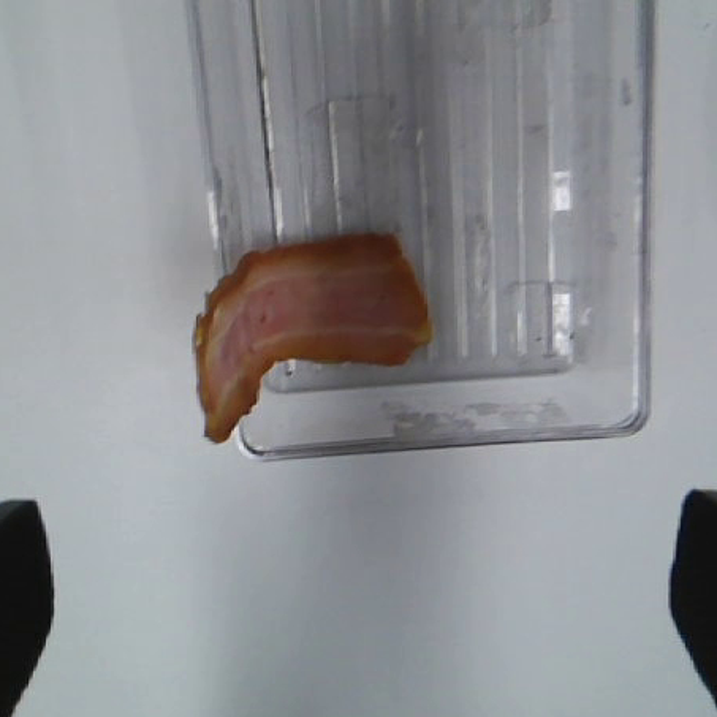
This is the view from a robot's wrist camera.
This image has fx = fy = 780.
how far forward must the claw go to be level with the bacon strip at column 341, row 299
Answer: 16.7 cm
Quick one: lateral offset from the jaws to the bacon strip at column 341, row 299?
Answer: left 0.5 cm
